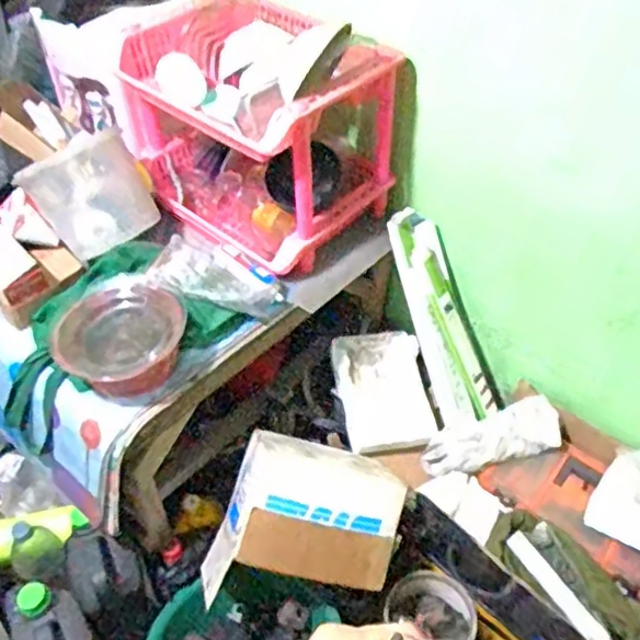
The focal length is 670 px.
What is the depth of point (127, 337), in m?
1.077
